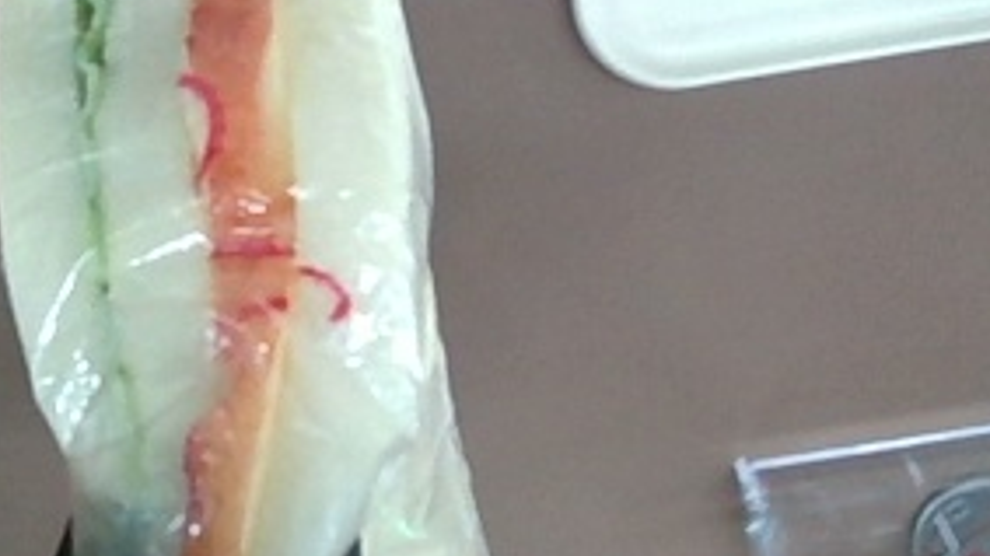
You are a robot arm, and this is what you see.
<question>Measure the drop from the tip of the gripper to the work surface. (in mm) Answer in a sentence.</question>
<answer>The fingertips are 317 mm off the work surface.</answer>
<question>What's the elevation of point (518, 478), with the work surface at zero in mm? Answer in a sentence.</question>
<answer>Measured up from the work surface, point (518, 478) is at 0 mm.</answer>
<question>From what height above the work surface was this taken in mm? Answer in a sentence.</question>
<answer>The camera is 455 mm above the work surface.</answer>
